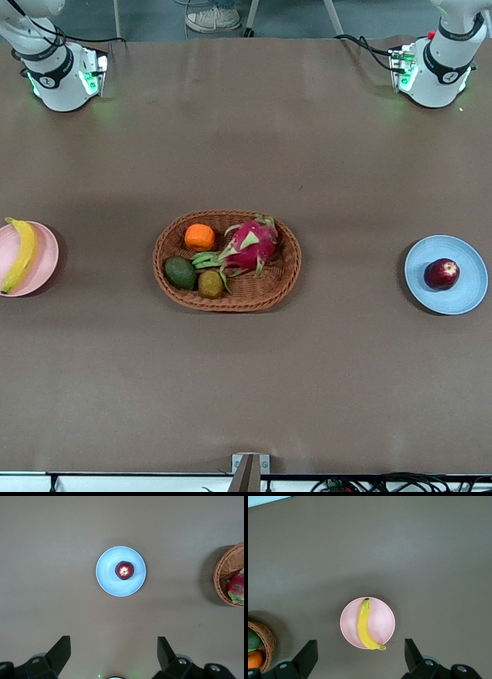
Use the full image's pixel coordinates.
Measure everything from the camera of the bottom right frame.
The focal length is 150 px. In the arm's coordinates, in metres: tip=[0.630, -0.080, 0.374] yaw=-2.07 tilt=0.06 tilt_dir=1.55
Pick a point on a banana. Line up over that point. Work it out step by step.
Banana: at (364, 625)
Going straight down, the gripper lands at: (371, 590)
Error right in the image ≈ -0.028 m
Error up in the image ≈ -0.119 m
Image right, in the arm's axes = (cos(yaw), sin(yaw)) = (cos(-2.07), sin(-2.07)) = (-0.479, -0.878)
Image up, in the arm's axes = (-sin(yaw), cos(yaw)) = (0.878, -0.479)
Move = error right * image right + error up * image up = -0.028 * (-0.479, -0.878) + (-0.119) * (0.878, -0.479) = (-0.091, 0.082) m
Target = tip + move = (0.630, -0.080) + (-0.091, 0.082) = (0.539, 0.002) m
Length of the move = sqrt((-0.091)^2 + 0.082^2) = 0.122 m
Already lined up (within 0.02 m)? 0.122 >= 0.02, so no
